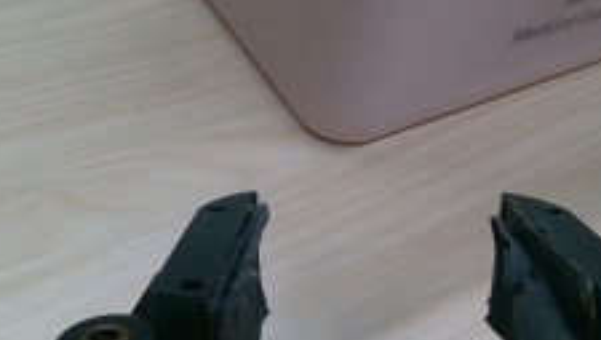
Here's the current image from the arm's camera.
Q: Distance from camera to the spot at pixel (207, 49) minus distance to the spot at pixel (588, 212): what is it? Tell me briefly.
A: 49 millimeters behind.
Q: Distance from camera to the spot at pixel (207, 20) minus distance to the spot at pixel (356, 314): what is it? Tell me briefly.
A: 98 millimeters behind.
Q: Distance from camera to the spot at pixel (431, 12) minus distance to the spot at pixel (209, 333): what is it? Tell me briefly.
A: 111 millimeters behind.
